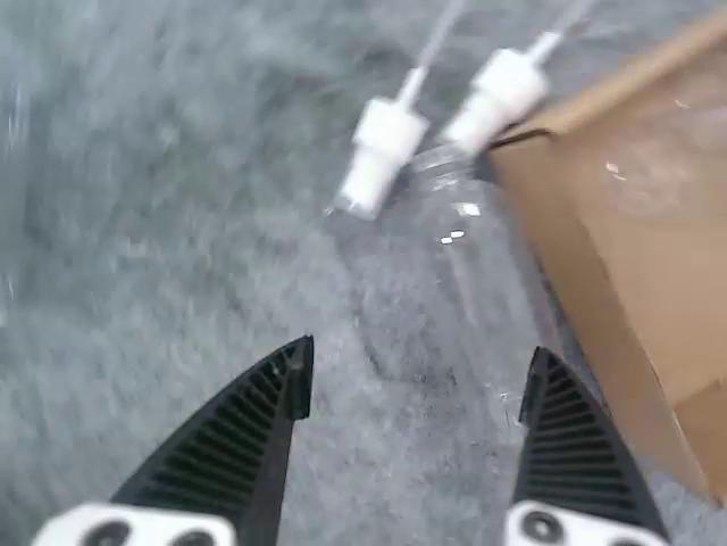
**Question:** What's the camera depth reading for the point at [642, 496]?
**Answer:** approximately 7.7cm

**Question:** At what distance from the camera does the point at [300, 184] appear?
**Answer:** approximately 20.3cm

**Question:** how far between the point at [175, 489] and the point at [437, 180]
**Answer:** approximately 15.6cm

